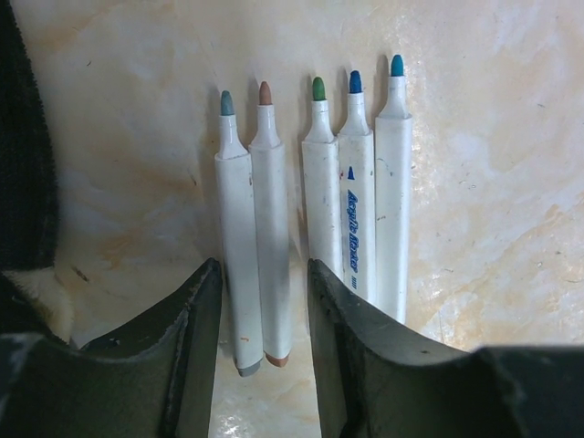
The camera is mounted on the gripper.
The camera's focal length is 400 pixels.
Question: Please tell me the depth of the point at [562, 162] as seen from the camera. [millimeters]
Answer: approx. 167mm

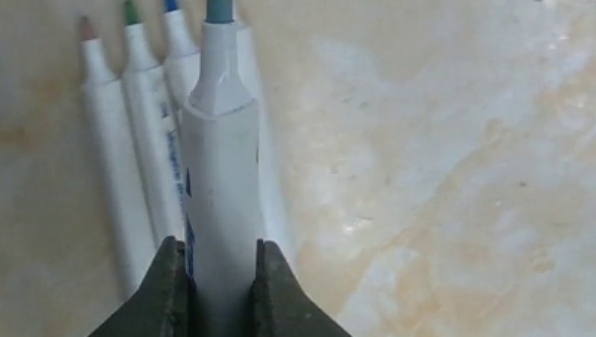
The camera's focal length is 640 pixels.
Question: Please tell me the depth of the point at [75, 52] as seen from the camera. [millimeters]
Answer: approx. 192mm

